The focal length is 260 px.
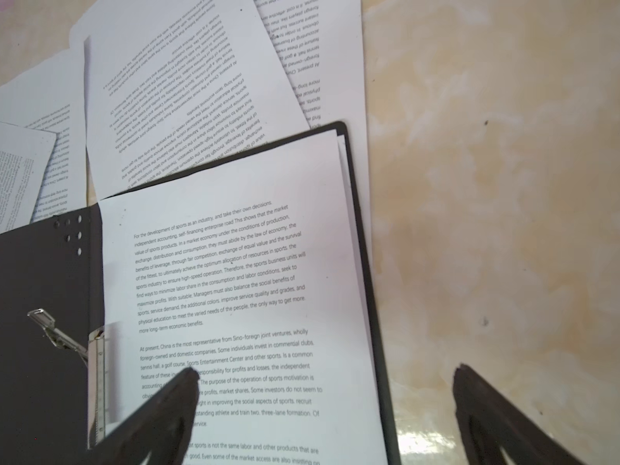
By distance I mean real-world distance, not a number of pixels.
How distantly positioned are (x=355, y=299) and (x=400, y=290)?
1.06 inches

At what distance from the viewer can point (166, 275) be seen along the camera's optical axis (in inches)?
8.17

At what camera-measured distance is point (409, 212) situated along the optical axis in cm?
15.4

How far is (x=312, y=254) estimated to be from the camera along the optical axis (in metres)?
0.167

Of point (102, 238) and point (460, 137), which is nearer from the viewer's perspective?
point (460, 137)

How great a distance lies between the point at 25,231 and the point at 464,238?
16.15 inches

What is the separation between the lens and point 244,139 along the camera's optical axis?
0.205 metres

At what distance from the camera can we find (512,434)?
6.2cm

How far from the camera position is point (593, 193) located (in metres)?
0.123

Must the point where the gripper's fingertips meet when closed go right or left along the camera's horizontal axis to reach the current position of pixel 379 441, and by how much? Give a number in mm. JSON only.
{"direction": "right", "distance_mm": 35}

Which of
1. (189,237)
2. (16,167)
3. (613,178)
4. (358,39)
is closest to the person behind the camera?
(613,178)

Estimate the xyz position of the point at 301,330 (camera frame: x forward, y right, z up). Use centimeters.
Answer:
(16.5, -0.5, -5.8)

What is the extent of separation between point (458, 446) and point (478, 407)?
0.084 m

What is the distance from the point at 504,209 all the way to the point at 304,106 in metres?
0.142

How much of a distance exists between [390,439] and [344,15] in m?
0.258

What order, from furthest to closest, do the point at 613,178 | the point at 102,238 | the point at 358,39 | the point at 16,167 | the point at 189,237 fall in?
the point at 16,167, the point at 102,238, the point at 189,237, the point at 358,39, the point at 613,178

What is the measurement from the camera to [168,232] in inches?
8.32

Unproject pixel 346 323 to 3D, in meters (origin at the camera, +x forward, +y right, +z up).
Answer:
(0.156, 0.022, -0.051)

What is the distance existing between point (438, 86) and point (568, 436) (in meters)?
0.185

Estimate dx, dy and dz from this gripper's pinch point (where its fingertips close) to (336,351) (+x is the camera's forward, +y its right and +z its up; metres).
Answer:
(0.062, 0.012, -0.016)

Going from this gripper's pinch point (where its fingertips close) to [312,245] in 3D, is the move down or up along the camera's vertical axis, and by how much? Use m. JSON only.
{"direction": "up", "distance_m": 0.043}

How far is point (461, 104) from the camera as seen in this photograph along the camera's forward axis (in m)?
0.151

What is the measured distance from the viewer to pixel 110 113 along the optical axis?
26.8 cm

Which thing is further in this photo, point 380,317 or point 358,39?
point 358,39

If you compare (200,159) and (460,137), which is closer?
(460,137)

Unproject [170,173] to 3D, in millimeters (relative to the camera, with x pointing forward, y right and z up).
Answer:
(228, -118, 47)

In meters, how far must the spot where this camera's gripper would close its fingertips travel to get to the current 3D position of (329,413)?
0.077
